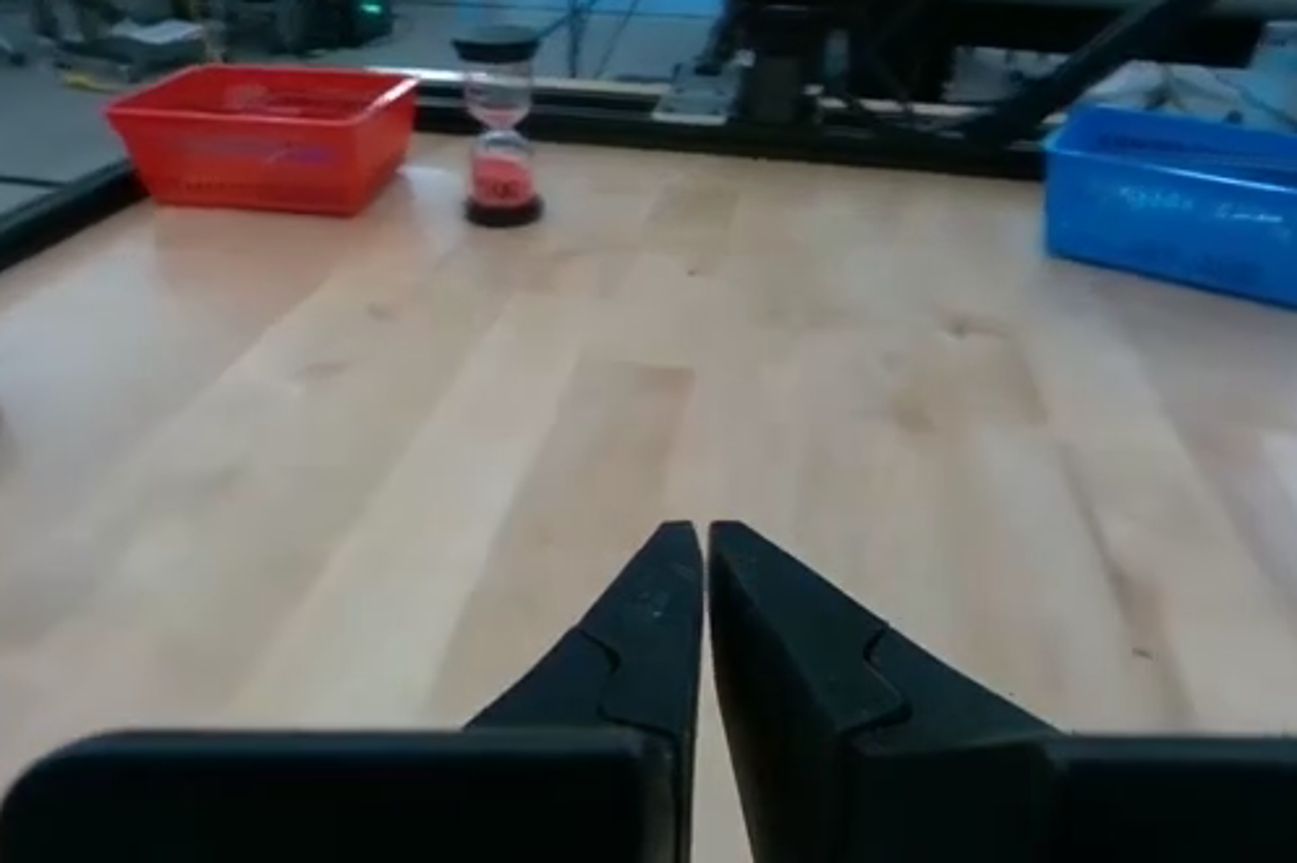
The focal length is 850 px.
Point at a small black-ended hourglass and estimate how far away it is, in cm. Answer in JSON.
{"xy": [498, 48], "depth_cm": 42.8}
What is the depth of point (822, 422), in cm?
32.2
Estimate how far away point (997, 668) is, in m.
0.227
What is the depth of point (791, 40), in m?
0.560
